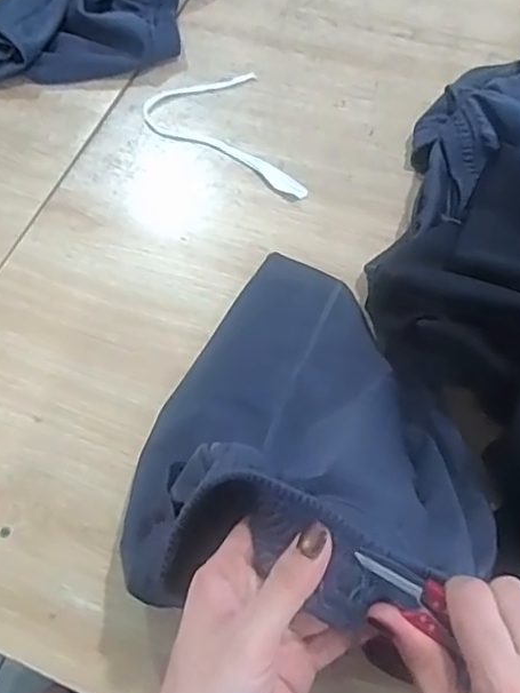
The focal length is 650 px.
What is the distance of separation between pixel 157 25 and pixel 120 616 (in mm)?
632

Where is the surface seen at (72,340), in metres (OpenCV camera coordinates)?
(-0.173, -0.007, 0.605)

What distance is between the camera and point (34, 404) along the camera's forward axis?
57.7 cm

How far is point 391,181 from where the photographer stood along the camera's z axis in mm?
652

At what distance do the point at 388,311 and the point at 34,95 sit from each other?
51.6cm

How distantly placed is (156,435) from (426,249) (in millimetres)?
270

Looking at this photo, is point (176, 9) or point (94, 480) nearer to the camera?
point (94, 480)

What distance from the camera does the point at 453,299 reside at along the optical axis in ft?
1.514

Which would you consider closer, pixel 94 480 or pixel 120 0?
pixel 94 480

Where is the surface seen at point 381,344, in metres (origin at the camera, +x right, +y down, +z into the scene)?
(0.107, -0.003, 0.571)

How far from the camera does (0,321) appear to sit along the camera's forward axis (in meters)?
0.622

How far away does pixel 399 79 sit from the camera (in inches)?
27.74

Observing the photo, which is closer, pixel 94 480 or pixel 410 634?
pixel 410 634

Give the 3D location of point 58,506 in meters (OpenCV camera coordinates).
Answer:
(-0.159, 0.124, 0.533)

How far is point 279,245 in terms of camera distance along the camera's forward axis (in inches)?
24.91

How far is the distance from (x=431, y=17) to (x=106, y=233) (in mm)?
484

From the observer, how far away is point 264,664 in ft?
0.924

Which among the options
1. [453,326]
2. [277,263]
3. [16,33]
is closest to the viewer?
[453,326]

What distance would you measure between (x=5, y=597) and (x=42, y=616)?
1.34 inches

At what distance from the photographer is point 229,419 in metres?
0.509

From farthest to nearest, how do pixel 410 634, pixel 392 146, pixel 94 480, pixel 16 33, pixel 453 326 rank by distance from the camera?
pixel 16 33 > pixel 392 146 > pixel 94 480 > pixel 453 326 > pixel 410 634

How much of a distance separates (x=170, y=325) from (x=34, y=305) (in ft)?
0.454

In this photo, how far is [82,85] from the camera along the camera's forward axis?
758mm
